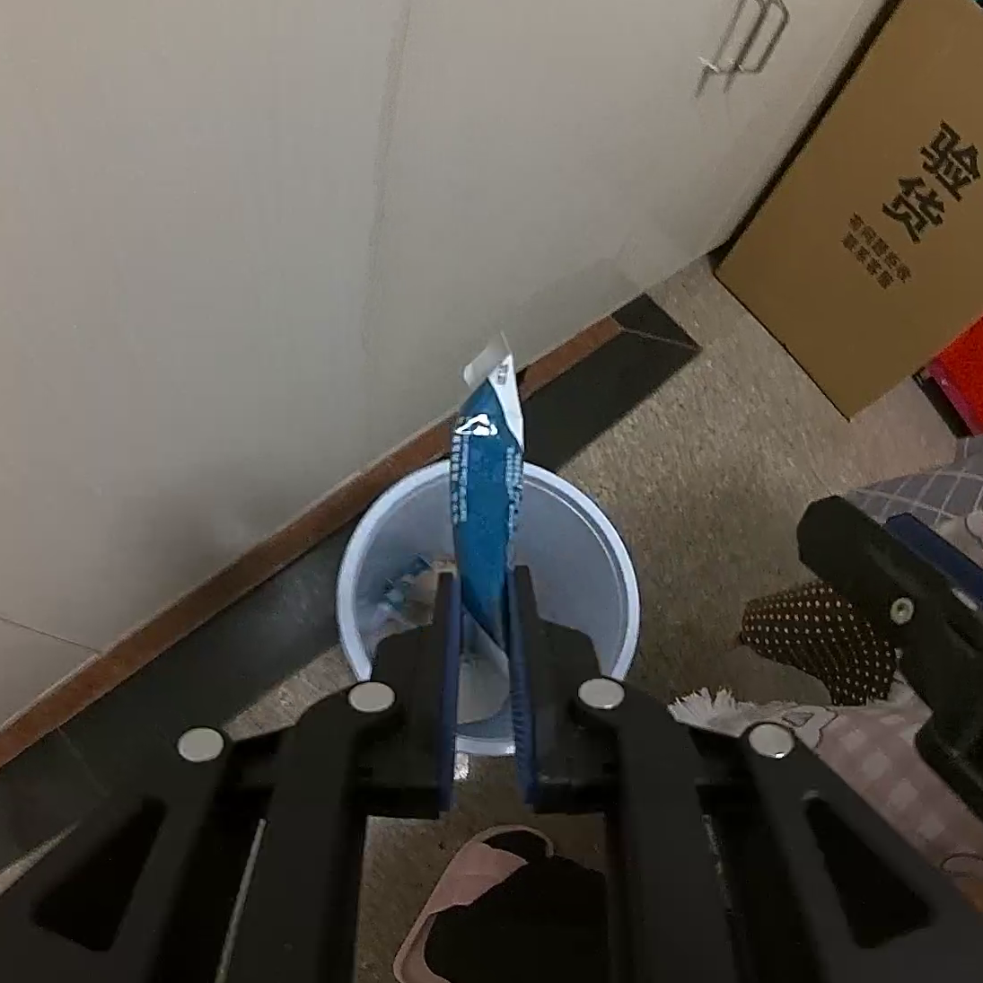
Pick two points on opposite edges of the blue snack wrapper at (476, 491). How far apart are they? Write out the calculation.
Actual size ~ 1.7 cm
Opposite edges: (451, 491), (521, 493)
Apparent size = sqrt((521 - 451)**2 + (493 - 491)**2) = 70 px
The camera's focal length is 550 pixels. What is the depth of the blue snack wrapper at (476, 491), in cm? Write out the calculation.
Depth = focal length * actual size / apparent size = 550 * 1.7 / 70 = 13.4 cm
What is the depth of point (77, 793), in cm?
45.2
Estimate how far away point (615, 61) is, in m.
0.32
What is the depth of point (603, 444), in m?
0.82
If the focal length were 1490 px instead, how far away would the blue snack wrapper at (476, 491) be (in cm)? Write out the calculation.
Depth = focal length * actual size / apparent size = 1490 * 1.7 / 70 = 36.2 cm
